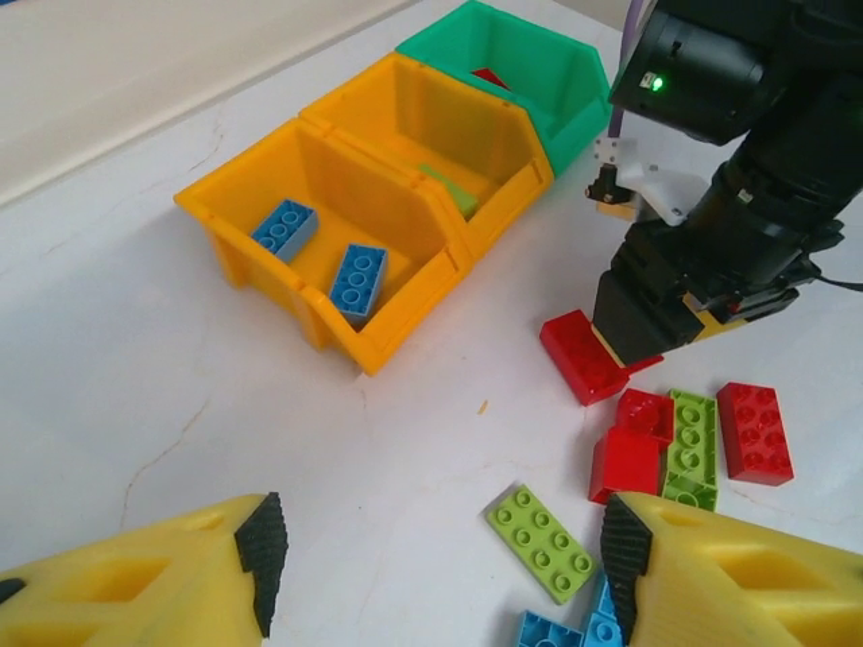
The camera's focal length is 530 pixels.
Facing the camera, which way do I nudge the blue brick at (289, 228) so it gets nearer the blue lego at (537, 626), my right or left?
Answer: left
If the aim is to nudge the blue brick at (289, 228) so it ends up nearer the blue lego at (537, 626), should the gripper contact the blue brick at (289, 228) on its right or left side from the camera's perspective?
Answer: left
